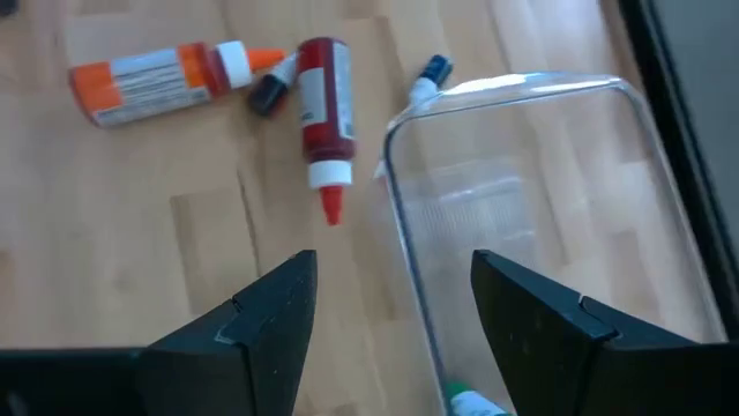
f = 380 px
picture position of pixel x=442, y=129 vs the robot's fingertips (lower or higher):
higher
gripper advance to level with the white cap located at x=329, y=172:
0.130 m
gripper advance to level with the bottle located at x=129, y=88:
0.123 m
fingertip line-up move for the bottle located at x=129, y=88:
left by 0.144 m, then up by 0.046 m
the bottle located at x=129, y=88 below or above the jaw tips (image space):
above
